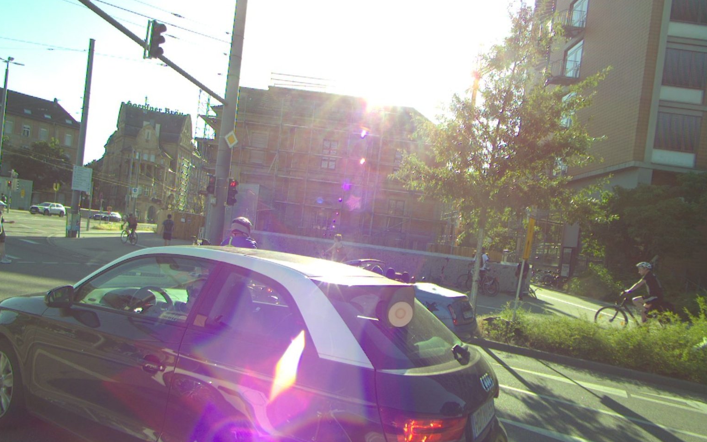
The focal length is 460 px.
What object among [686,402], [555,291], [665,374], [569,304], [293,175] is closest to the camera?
[686,402]

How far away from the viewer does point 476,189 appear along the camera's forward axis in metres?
10.4

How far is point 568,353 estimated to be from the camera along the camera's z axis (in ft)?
29.6

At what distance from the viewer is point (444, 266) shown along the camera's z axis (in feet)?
67.8

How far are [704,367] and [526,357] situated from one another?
2767 mm

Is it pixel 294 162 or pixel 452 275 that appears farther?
pixel 294 162

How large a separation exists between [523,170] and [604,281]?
1808 cm

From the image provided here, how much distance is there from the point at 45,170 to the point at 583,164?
3233 inches

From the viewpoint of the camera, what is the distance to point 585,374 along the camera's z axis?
7866 mm

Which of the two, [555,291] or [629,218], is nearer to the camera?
[629,218]

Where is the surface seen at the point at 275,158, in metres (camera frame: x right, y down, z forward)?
(-6.59, -5.07, 38.07)

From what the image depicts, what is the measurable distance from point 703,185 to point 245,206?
25.1 m

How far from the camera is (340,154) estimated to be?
38.3 m

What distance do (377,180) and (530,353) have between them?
29.9m

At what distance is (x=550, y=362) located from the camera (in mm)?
8578

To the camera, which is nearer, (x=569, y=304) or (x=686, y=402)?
(x=686, y=402)

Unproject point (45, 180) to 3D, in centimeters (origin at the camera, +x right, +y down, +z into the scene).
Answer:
(-5289, -677, 7531)

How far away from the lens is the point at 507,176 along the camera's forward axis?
10.7 m

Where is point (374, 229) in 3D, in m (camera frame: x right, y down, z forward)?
(1.68, 0.75, 38.97)

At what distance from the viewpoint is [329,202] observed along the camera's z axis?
38.3 m

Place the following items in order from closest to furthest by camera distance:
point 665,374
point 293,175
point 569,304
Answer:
point 665,374, point 569,304, point 293,175

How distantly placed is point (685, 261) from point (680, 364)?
79.3 feet

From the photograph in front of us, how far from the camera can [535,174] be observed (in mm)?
10795
